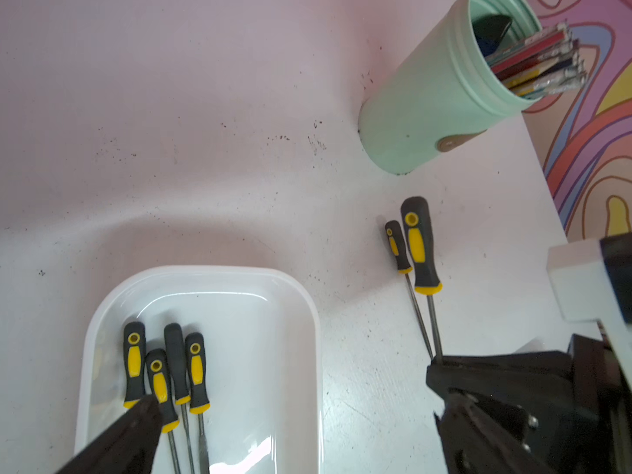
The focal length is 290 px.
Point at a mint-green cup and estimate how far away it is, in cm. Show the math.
Location: (442, 99)
Opposite edges: (414, 49), (496, 122)
Apparent size = √((496 − 414)² + (122 − 49)²) = 110 px
True size ≈ 10.1 cm
Distance from the camera = focal length × true size / apparent size = 290 × 10.1 / 110 = 26.6 cm
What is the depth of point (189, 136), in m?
0.291
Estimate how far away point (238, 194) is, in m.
0.301
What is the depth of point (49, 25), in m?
0.259
